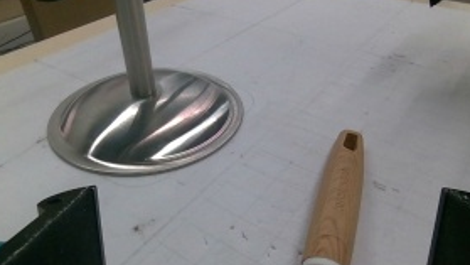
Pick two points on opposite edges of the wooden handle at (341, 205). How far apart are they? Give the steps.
Physical size ~ 2.2 cm
Endpoints: (316, 200), (359, 209)
Size in pixels = sqrt((359 - 316)**2 + (209 - 200)**2) = 44 px
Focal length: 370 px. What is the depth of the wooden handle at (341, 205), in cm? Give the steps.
Depth = focal length * physical size / size in pixels = 370 * 2.2 / 44 = 18.5 cm
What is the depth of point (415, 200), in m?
0.217
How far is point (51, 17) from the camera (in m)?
1.591
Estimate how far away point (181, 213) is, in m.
0.211
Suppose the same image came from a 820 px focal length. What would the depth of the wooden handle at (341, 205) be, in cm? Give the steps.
Depth = focal length * physical size / size in pixels = 820 * 2.2 / 44 = 41.0 cm
